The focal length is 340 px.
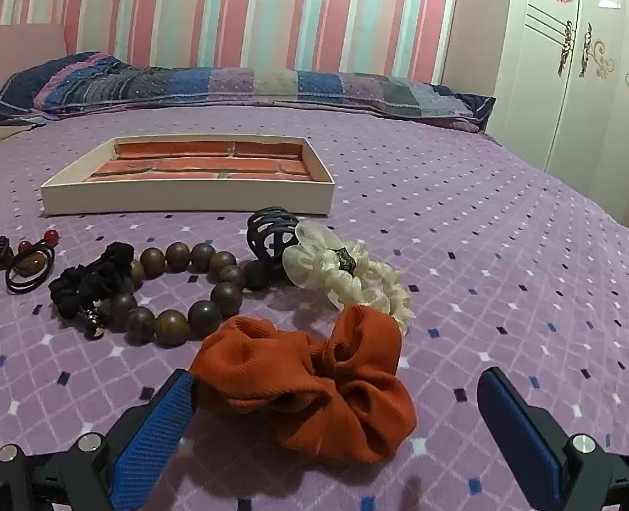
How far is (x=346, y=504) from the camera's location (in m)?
0.11

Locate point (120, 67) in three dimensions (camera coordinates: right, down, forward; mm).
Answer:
(-1018, -989, 1355)

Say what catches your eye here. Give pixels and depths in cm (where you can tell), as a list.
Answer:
- orange scrunchie [312, 388]: 10.3 cm
- black scrunchie [86, 279]: 16.9 cm
- wooden bead bracelet [186, 306]
- cream scrunchie [351, 273]
- white wardrobe [582, 53]: 101.6 cm

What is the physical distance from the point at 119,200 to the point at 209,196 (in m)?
0.10

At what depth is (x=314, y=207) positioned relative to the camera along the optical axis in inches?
13.82

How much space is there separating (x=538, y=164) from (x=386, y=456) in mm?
1698

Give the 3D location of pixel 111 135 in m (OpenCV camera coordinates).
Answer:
(-0.480, -0.287, 0.662)

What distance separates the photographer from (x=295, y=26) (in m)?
1.52

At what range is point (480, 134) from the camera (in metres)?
1.26

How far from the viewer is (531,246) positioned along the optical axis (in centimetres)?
34.1

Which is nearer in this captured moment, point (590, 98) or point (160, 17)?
point (590, 98)

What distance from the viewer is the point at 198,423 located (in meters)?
0.14

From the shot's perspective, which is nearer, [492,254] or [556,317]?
[556,317]

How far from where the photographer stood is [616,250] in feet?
1.28

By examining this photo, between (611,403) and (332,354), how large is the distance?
19.9cm

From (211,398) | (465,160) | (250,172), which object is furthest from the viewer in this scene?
(465,160)

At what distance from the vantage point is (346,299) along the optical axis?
170 mm

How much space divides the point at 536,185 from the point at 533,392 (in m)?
0.67
